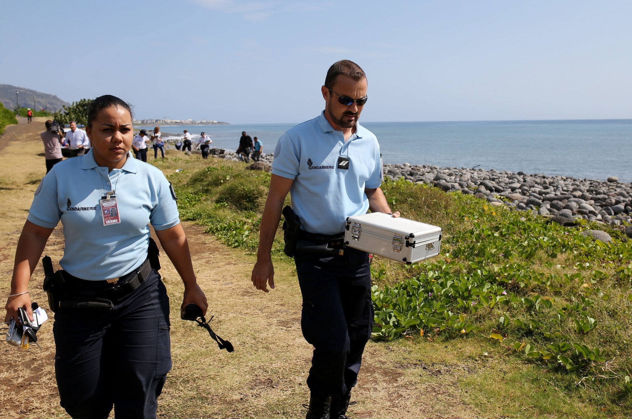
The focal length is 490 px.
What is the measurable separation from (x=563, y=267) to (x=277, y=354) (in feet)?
12.7

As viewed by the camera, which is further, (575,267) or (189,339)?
(575,267)

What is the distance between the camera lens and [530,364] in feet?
12.4

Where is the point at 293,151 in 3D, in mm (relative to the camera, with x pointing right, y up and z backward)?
(-131, 346, -2902)

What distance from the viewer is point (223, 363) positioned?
3850 millimetres

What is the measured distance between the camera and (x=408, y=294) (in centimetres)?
505

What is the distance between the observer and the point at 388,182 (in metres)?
10.1

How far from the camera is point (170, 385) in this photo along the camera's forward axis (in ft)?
11.6

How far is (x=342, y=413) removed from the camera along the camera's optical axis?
10.2ft

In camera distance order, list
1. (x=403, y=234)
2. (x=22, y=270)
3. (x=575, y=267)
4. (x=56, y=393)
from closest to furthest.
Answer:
1. (x=22, y=270)
2. (x=403, y=234)
3. (x=56, y=393)
4. (x=575, y=267)

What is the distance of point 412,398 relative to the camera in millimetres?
3348

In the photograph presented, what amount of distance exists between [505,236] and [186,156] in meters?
20.8

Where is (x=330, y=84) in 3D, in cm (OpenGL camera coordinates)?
(8, 75, -294)

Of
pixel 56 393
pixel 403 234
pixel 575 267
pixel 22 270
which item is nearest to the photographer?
pixel 22 270

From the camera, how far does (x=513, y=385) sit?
3.48 meters

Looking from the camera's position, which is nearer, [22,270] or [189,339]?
[22,270]

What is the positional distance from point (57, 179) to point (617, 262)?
21.8ft

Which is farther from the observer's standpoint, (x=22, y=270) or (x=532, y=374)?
(x=532, y=374)

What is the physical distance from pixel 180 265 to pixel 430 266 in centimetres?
360

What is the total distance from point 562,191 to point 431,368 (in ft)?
56.0

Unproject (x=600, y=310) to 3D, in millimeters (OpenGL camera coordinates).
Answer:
(2562, -909, -4414)

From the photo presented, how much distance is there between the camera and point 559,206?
14.7 meters

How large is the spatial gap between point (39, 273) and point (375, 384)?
4.49 metres
